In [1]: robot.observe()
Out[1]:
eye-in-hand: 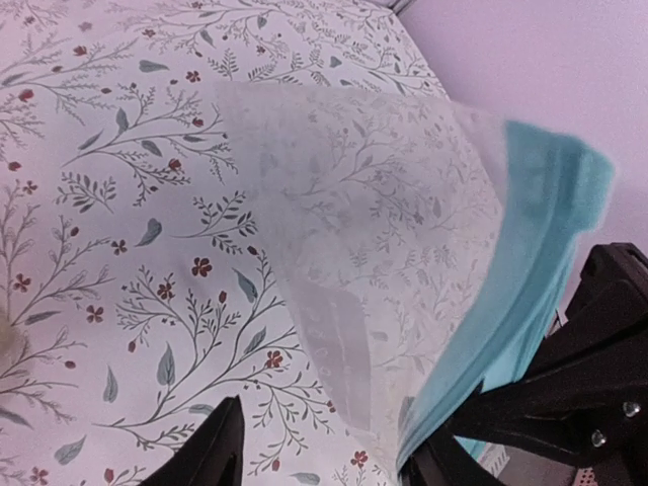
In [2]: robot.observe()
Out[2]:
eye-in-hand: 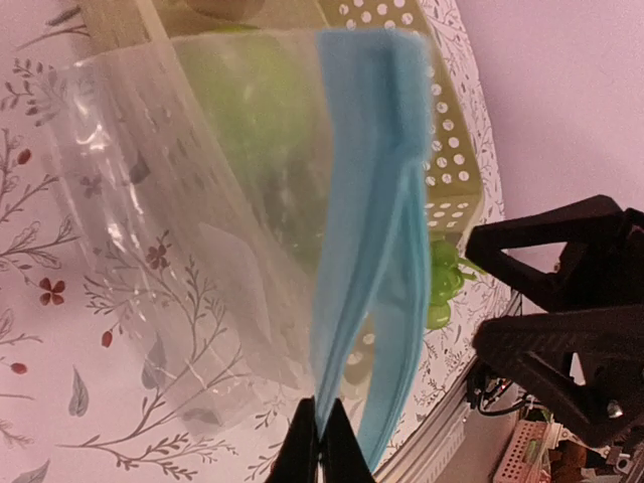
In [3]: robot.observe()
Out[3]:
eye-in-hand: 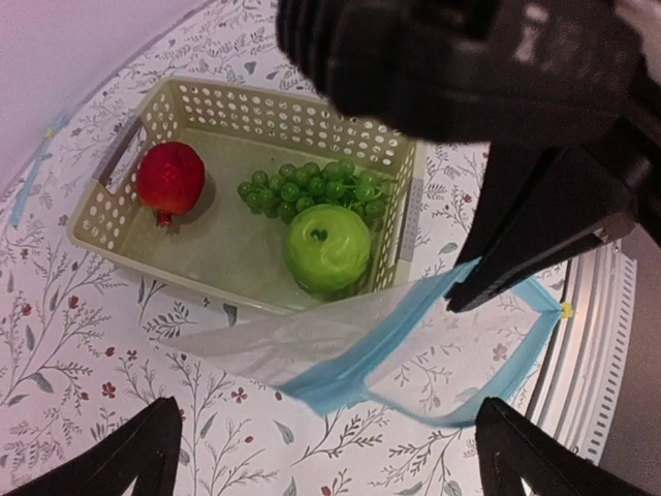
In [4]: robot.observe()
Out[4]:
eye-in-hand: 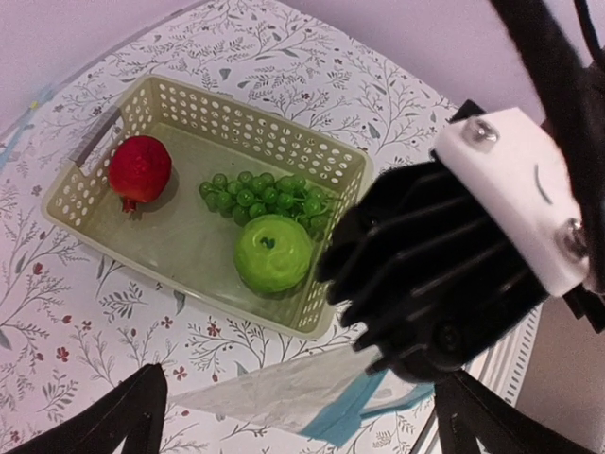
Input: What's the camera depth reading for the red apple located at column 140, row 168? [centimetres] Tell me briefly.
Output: I'd estimate 30.1 cm.
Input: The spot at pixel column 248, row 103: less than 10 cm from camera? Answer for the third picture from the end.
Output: No
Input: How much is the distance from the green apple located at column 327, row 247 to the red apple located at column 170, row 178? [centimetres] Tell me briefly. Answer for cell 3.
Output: It comes to 16.3 cm.
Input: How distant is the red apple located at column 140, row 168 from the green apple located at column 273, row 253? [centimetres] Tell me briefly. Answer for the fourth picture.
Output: Best guess: 16.3 cm.
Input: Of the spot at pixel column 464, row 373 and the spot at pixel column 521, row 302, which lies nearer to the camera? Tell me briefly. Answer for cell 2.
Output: Going with the spot at pixel column 464, row 373.
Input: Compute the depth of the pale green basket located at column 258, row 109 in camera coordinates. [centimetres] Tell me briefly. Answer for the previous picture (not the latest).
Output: Roughly 35.1 cm from the viewpoint.
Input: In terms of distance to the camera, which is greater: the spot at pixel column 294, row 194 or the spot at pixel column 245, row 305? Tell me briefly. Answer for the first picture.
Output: The spot at pixel column 294, row 194 is further.
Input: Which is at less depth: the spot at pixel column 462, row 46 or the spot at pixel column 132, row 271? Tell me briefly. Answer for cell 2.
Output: Pretty sure it's the spot at pixel column 132, row 271.
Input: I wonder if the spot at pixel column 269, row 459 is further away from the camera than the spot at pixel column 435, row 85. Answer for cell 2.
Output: No
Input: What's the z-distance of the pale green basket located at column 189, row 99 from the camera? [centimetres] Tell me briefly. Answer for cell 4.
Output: About 34.7 cm from the camera.
